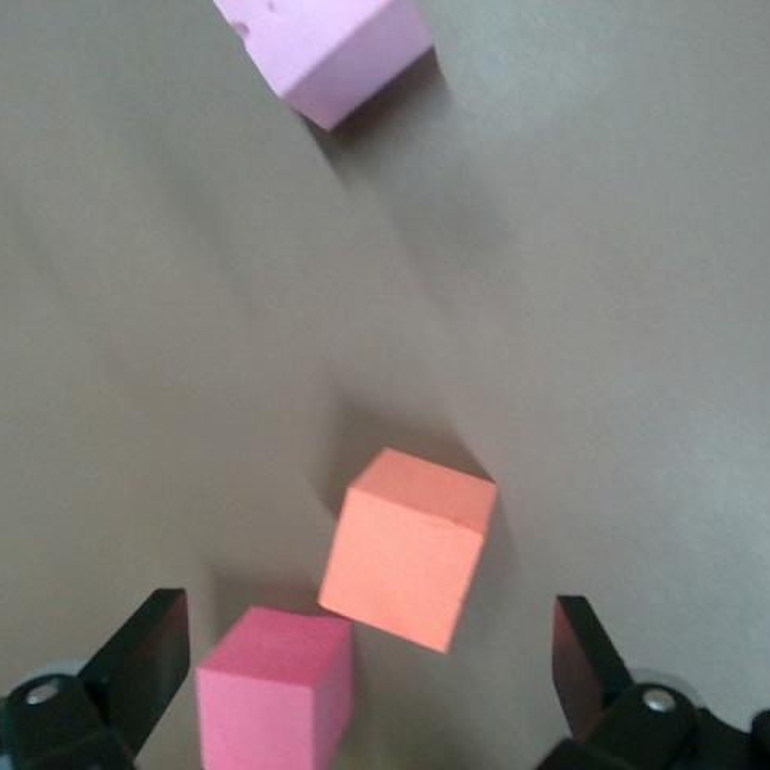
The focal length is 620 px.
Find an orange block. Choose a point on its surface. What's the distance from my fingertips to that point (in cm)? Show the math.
Where the fingertips would meet: at (371, 627), depth: about 16.4 cm
Orange block: at (409, 546), depth: about 26.1 cm
Forward = object depth - fingertip depth = 26.1 - 16.4 = 9.7 cm
Right of the fingertips: about 1.0 cm
Down from the fingertips: about 0.2 cm
Distance = sqrt(forward^2 + right^2 + down^2) = sqrt(9.7^2 + 1.0^2 + 0.2^2) = 9.8 cm
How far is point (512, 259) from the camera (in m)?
0.29
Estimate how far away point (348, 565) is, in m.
0.27
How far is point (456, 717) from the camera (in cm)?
34.4
